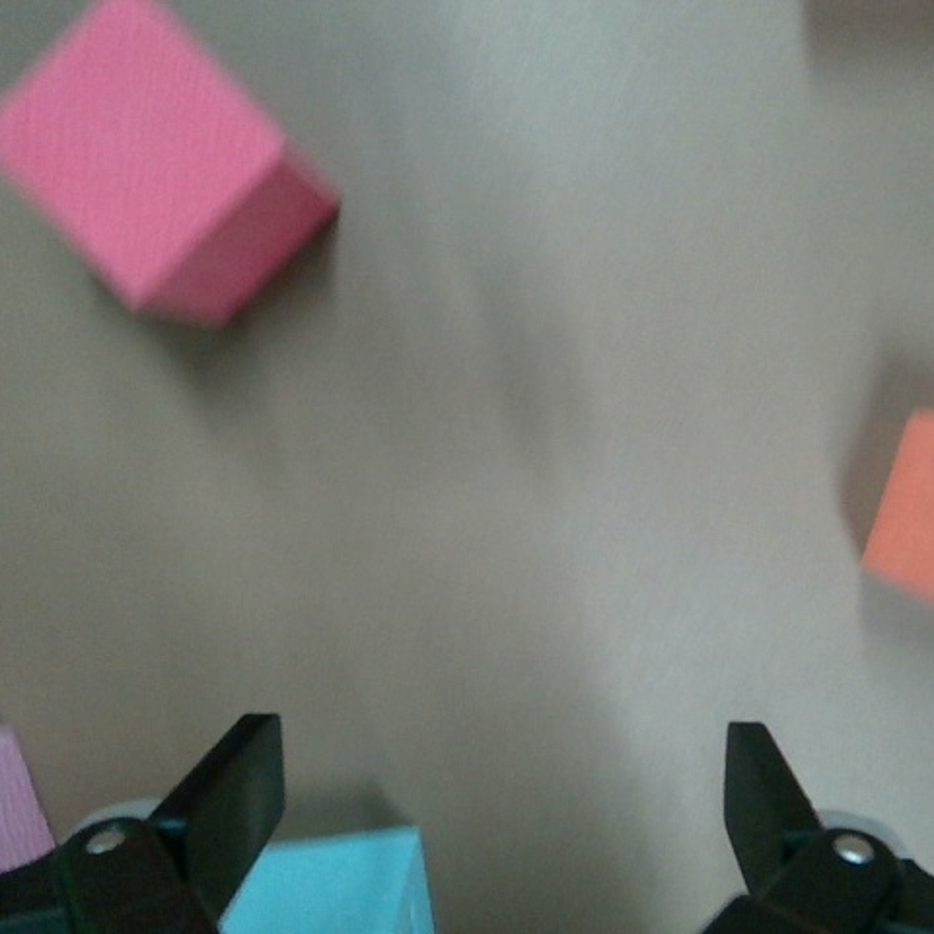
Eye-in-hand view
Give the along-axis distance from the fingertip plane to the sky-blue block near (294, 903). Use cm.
Estimated 6.7 centimetres.
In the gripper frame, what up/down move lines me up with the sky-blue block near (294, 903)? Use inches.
It's 3.2 inches down.
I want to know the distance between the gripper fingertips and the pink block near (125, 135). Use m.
I estimate 0.189 metres.
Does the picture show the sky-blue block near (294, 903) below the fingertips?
Yes.
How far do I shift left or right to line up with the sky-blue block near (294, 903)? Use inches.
Roughly 2.8 inches to the left.
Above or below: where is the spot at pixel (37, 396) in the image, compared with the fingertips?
In the image, the spot at pixel (37, 396) is above the fingertips.
